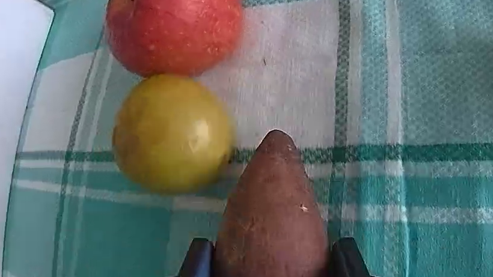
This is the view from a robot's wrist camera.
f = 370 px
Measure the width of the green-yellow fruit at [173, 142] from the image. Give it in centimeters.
Approximately 4.8 centimeters.
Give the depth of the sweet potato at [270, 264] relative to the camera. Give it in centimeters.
10.4 centimeters, roughly.
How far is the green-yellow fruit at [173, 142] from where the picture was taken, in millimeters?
I'd estimate 132 millimeters.
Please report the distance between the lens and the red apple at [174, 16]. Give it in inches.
It's roughly 5.4 inches from the lens.
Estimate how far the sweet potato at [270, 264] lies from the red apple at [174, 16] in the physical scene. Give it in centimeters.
Close to 10.1 centimeters.
